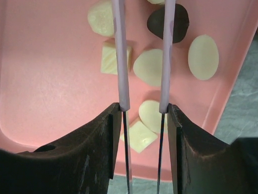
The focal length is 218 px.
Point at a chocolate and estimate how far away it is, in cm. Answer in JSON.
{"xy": [151, 66], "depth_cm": 18.9}
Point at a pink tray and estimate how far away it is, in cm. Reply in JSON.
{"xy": [37, 73], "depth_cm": 19.9}
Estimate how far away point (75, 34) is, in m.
0.191
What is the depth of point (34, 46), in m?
0.191
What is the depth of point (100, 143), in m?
0.091
